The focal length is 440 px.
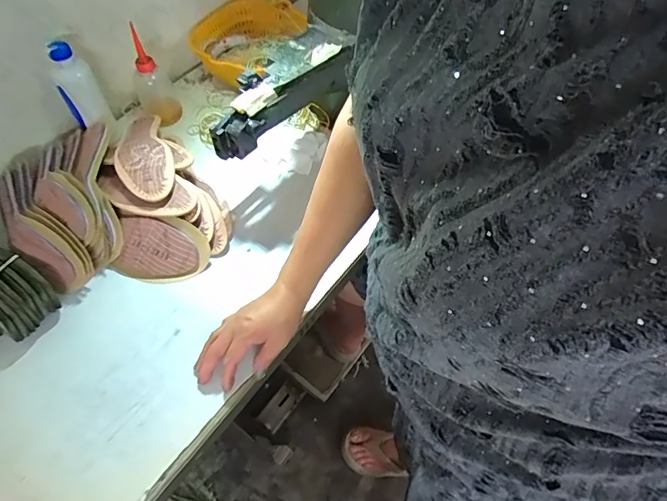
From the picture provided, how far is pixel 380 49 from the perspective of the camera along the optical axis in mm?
265

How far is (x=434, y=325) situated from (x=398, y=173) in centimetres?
10.2

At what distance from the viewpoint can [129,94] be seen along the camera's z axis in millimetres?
825

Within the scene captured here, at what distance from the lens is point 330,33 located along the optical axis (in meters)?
0.645

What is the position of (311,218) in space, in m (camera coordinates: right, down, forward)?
(-0.026, -0.038, 0.515)

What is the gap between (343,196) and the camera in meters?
0.507

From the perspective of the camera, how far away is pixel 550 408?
7.57 inches

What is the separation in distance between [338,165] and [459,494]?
1.194 ft

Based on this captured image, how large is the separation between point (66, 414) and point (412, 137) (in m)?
0.530

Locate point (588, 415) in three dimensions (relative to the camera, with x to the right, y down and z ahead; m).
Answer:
(0.108, 0.069, 0.185)

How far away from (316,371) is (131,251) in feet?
2.534

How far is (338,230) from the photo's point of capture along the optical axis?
1.707ft

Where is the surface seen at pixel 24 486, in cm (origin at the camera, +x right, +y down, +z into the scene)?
(-33.4, 25.5, 47.2)

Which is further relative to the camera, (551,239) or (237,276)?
(237,276)

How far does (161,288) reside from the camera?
24.66 inches

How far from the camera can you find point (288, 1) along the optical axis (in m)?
0.884

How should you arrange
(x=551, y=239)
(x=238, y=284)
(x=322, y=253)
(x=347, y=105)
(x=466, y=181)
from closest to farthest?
1. (x=551, y=239)
2. (x=466, y=181)
3. (x=347, y=105)
4. (x=322, y=253)
5. (x=238, y=284)

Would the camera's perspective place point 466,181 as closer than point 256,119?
Yes

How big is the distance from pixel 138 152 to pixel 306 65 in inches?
10.91

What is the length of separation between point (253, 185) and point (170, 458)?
1.356ft

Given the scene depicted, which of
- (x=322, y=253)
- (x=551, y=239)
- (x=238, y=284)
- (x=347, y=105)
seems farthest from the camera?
(x=238, y=284)

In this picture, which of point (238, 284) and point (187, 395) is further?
point (238, 284)

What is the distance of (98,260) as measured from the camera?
62.8 cm
